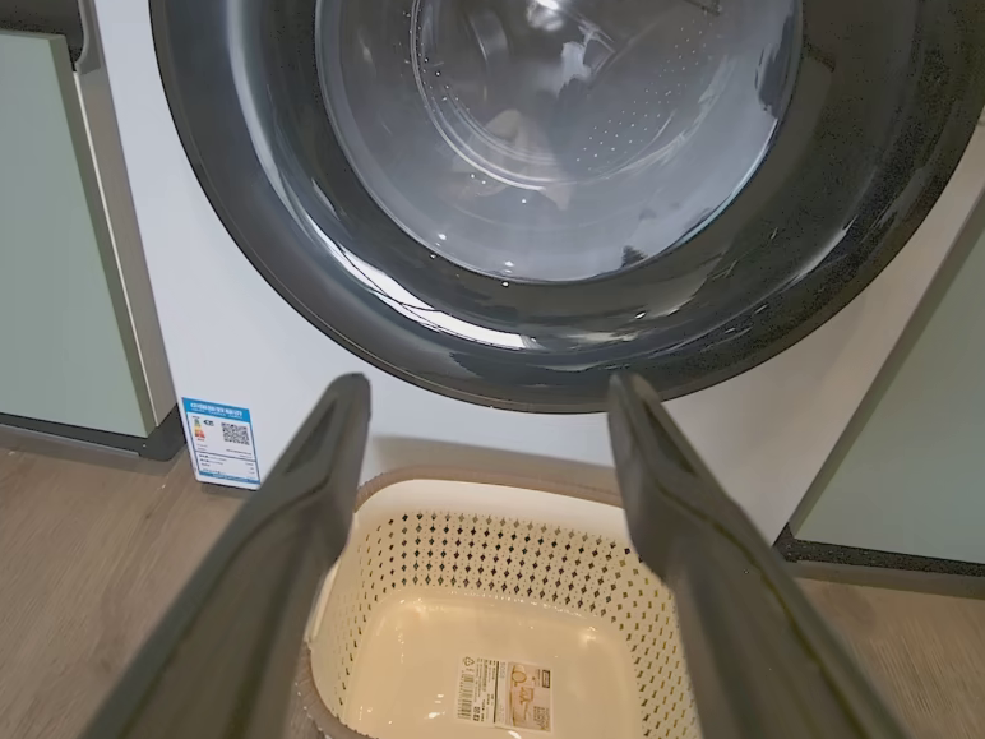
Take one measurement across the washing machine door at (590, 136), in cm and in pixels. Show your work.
True size ≈ 48.1 cm
Opposite edges: (179, 136), (970, 136)
Apparent size = 970 − 179 = 791 px
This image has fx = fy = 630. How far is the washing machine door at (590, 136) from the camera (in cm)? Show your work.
Depth = focal length × true size / apparent size = 630 × 48.1 / 791 = 38.3 cm
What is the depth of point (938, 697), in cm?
57.5
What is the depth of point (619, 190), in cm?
44.3
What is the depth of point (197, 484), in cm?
68.7
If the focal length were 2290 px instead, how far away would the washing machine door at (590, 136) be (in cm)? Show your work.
Depth = focal length × true size / apparent size = 2290 × 48.1 / 791 = 139.3 cm
